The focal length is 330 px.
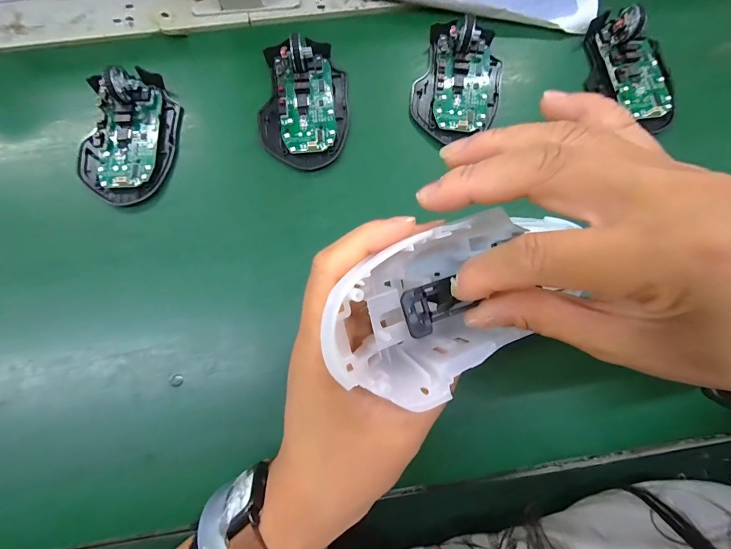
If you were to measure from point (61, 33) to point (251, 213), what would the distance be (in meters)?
0.243

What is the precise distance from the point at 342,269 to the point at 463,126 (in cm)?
20.8

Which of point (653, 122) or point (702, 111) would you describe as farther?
point (702, 111)

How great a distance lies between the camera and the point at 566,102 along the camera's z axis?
0.429 ft

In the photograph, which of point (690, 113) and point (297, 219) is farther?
point (690, 113)

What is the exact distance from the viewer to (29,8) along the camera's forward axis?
30.0 cm

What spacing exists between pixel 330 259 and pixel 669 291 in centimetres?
10.4

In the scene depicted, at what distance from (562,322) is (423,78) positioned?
0.815ft

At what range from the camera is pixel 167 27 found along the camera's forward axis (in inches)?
11.73

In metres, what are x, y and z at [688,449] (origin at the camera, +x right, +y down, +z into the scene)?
(0.229, 0.124, 0.235)

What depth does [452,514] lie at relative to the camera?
0.227m

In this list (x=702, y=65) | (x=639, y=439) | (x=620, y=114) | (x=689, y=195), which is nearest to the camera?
(x=689, y=195)

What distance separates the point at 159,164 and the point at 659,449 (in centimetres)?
43.3

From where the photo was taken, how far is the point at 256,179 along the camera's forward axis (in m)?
0.274

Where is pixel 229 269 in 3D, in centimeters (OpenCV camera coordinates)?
(-10.4, -0.4, 25.4)

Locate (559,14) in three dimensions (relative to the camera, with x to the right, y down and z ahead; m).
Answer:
(0.176, -0.235, 0.300)

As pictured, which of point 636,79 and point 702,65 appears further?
point 702,65

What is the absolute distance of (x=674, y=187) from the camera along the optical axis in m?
0.096

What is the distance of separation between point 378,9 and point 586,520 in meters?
0.416

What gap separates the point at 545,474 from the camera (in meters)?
0.232

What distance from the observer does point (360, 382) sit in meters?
0.123

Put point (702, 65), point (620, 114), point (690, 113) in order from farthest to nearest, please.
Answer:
point (690, 113) → point (702, 65) → point (620, 114)

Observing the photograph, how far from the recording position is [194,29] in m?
0.301
